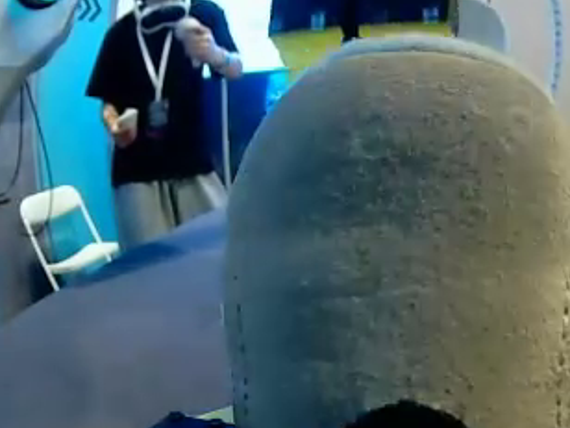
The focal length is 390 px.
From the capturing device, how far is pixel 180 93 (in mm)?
1228

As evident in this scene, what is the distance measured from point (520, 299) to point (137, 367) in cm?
20.8

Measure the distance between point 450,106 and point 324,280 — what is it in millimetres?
35

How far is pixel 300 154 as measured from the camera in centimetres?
6.7

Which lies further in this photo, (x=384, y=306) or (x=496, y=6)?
(x=496, y=6)

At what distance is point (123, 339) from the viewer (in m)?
0.237

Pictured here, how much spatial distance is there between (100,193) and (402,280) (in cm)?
264.9

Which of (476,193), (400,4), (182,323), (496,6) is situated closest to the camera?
(476,193)

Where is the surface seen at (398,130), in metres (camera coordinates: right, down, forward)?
(0.018, -0.014, 0.060)

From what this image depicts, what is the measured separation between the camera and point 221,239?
456mm

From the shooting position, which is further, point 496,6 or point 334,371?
point 496,6

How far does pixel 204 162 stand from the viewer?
4.457 ft

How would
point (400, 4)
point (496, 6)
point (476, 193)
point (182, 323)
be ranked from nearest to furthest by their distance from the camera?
point (476, 193) → point (400, 4) → point (182, 323) → point (496, 6)

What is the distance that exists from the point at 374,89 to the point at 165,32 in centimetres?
129.0

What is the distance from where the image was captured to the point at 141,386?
0.183m

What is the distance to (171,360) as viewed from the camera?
8.16 inches

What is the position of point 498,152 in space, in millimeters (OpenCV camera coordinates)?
(34, -11, 56)

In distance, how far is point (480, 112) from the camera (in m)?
0.057

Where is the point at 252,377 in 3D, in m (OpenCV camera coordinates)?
(-0.008, 0.030, 0.069)

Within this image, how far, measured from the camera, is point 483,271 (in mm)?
54

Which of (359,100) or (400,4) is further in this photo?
(400,4)

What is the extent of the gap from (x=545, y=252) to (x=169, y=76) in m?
1.298
